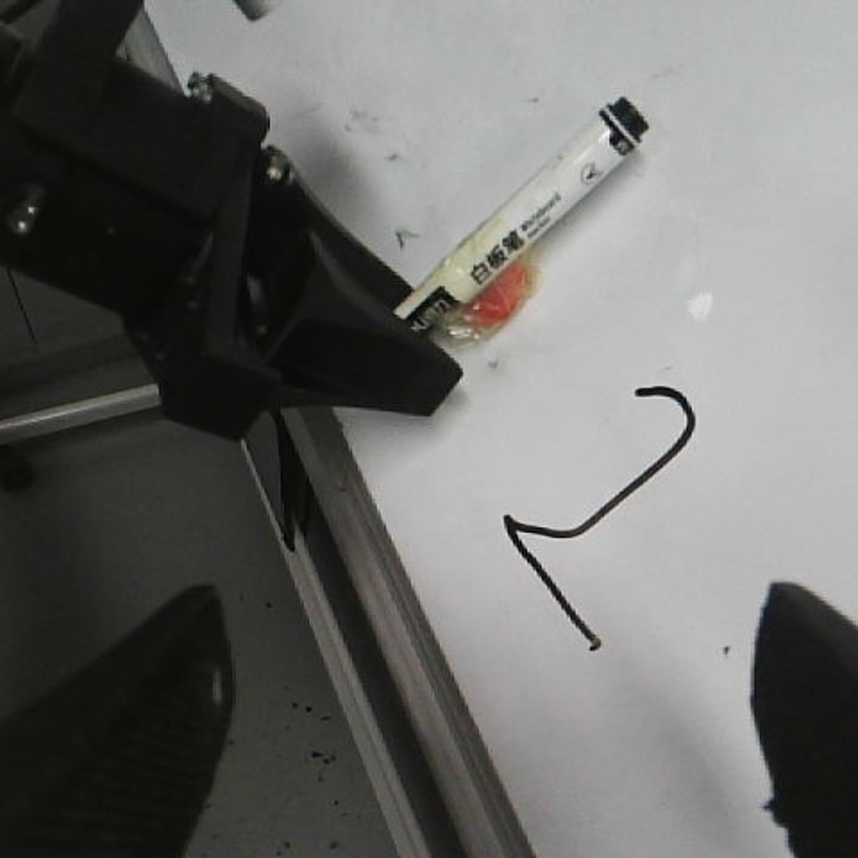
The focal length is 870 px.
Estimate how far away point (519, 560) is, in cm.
27.4
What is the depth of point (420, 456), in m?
0.303
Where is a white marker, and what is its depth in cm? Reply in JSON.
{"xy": [592, 156], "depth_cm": 26.1}
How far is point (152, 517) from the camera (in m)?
1.244
